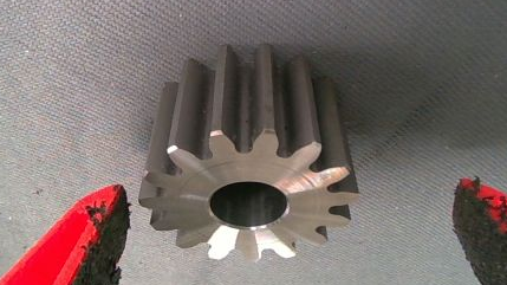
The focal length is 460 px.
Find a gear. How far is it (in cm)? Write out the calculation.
Location: (249, 172)
Endpoints: (149, 156), (347, 150)
Apparent size = sqrt((347 - 149)**2 + (156 - 150)**2) = 198 px
Physical size ~ 3.6 cm
Distance = focal length * physical size / apparent size = 460 * 3.6 / 198 = 8.4 cm
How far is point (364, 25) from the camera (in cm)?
9.0
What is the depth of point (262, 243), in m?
0.094
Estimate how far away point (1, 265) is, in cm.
14.7
